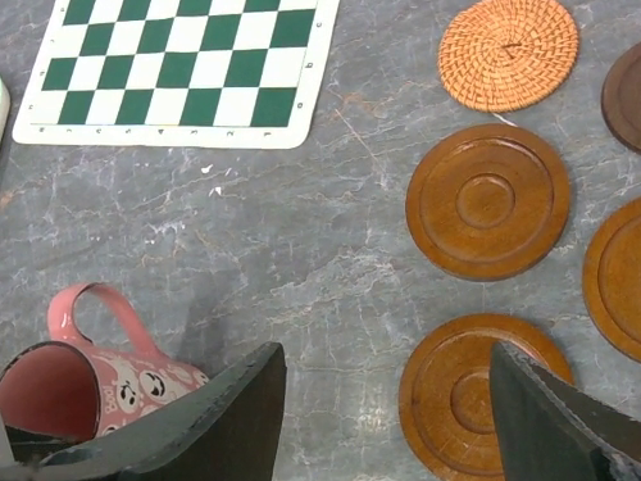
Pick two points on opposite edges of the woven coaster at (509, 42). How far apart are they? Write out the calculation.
Physical size ~ 9.8 cm
Opposite edges: (439, 51), (576, 51)
Apparent size = 576 - 439 = 137 px
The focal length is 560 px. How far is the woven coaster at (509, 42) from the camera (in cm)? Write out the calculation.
Distance = focal length * physical size / apparent size = 560 * 9.8 / 137 = 40.1 cm
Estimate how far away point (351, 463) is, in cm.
36.7
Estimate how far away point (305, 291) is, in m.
0.406
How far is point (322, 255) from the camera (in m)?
0.410
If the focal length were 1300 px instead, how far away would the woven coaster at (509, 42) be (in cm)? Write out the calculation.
Distance = focal length * physical size / apparent size = 1300 * 9.8 / 137 = 93.0 cm
